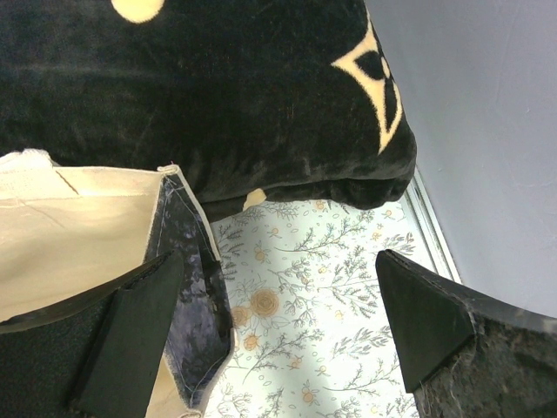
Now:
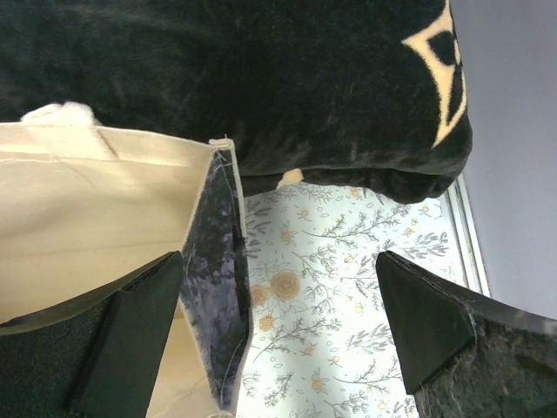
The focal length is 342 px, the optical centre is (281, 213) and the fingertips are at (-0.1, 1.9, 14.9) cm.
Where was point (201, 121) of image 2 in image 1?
[159, 154]
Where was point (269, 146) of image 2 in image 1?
[227, 171]
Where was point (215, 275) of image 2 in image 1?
[184, 294]
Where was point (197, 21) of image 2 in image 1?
[143, 66]
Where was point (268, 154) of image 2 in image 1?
[227, 178]
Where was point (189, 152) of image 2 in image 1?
[142, 181]
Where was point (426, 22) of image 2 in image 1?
[351, 45]
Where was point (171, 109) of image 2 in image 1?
[129, 147]
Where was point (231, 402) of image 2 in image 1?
[200, 402]
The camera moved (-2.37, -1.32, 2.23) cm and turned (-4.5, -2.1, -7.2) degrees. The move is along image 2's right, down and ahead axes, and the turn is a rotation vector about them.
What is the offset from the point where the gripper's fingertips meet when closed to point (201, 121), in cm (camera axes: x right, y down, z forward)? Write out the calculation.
In image 1: (159, 154)
Lens distortion: small
Corrected for the turn = (159, 154) rotated by (4.5, 2.1, 7.2) degrees = (181, 113)
Disparity in x = 181 - 201 = -20 px
Pixels from centre = 181 - 281 = -100 px
Depth = (focal length · move right - pixels from centre · move ahead) / disparity = (342 · (-2.37) - (-100) · 2.23) / (-20) = (-810.54 - (-223)) / (-20) = -587.54 / (-20) = 29.4 cm
Right of the camera = (x - centre x) · depth / focal length = (201 - 281) · 29.4 / 342 = -6.9 cm
Down from the camera = (y - centre y) · depth / focal length = (121 - 213) · 29.4 / 342 = -7.9 cm
From the fingertips = (right, down, depth) - fingertips = (-6.9, -7.9, 29.4) - (-0.1, 1.9, 14.9) = (-6.8, -9.8, 14.5) cm
Between the fingers? no
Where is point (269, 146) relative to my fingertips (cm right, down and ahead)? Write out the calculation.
In image 1: (227, 171)
Lens distortion: small
Corrected for the turn = (227, 171) rotated by (4.5, 2.1, 7.2) degrees = (247, 138)
Disparity in x = 247 - 269 = -22 px
Pixels from centre = 247 - 281 = -34 px
Depth = (focal length · move right - pixels from centre · move ahead) / disparity = (342 · (-2.37) - (-34) · 2.23) / (-22) = (-810.54 - (-75.82)) / (-22) = -734.72 / (-22) = 33.4 cm
Right of the camera = (x - centre x) · depth / focal length = (269 - 281) · 33.4 / 342 = -1.2 cm
Down from the camera = (y - centre y) · depth / focal length = (146 - 213) · 33.4 / 342 = -6.5 cm
From the fingertips = (right, down, depth) - fingertips = (-1.2, -6.5, 33.4) - (-0.1, 1.9, 14.9) = (-1.1, -8.4, 18.5) cm
Between the fingers? no
